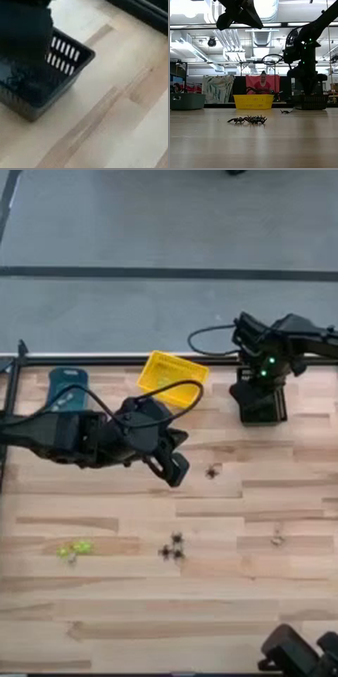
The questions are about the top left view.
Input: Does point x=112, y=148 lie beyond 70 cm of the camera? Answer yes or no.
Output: no
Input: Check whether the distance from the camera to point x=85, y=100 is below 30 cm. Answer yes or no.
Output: no
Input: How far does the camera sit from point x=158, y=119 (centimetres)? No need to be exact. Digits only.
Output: 45
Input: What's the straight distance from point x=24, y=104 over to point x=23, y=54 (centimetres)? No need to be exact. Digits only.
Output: 9
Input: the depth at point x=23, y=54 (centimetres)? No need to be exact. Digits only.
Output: 30
